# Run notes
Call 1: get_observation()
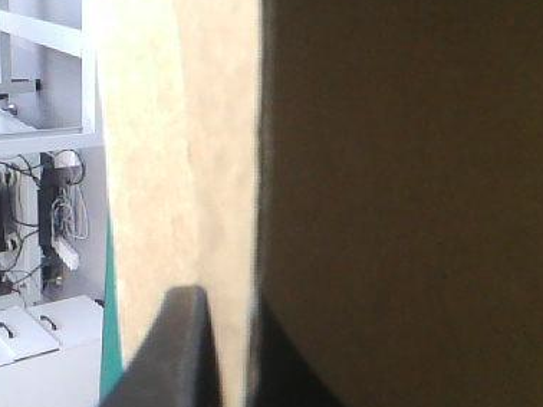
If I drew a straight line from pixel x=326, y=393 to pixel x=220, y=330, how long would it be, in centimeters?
2.2 centimeters.
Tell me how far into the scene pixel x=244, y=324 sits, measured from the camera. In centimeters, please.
9.9 centimeters.
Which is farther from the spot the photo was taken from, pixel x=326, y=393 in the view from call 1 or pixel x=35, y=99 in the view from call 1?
Pixel x=35, y=99 in the view from call 1.
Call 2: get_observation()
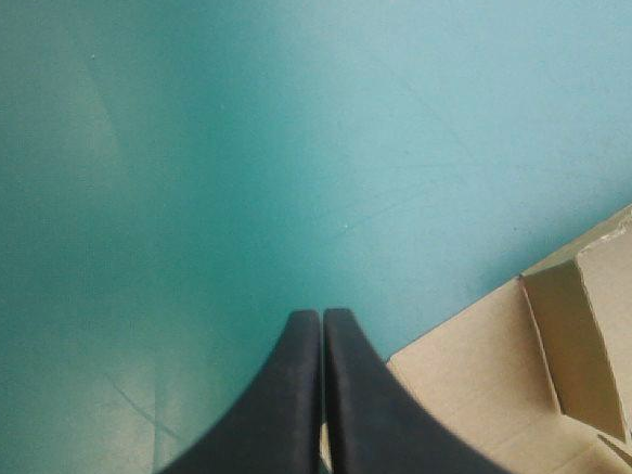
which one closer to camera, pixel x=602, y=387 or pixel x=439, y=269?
Pixel x=602, y=387.
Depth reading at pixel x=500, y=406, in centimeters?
35.4 centimeters.
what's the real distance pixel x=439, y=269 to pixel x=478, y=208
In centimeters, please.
5.2 centimeters.
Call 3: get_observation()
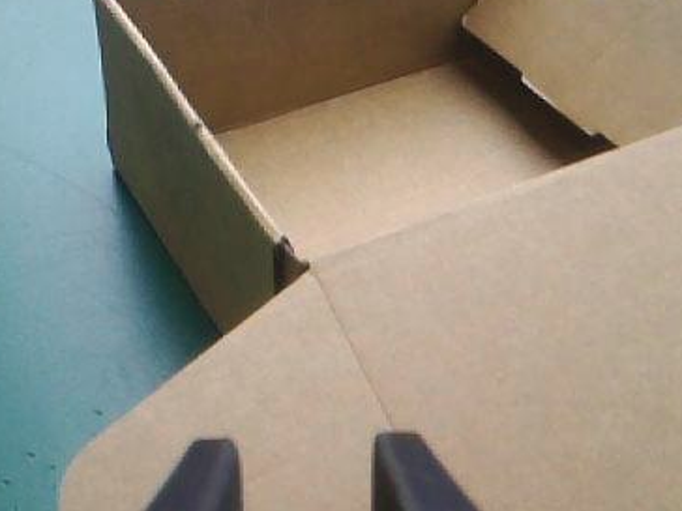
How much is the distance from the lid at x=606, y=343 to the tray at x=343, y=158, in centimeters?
24.6 centimeters.
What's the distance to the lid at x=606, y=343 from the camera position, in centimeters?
26.9 centimeters.
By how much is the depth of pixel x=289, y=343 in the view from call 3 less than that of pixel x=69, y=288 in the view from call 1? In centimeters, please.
256.1 centimeters.
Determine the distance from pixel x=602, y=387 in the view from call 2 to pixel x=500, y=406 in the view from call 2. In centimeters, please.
7.3 centimeters.
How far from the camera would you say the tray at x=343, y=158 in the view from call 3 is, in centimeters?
49.1 centimeters.
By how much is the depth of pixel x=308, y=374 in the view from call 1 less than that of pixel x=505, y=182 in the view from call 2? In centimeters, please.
29.1 centimeters.
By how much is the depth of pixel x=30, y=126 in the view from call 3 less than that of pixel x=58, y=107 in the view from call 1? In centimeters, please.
233.5 centimeters.
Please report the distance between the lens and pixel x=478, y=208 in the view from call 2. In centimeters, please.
37.9 centimeters.
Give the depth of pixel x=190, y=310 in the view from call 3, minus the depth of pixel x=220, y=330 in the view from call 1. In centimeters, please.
31.1 centimeters.
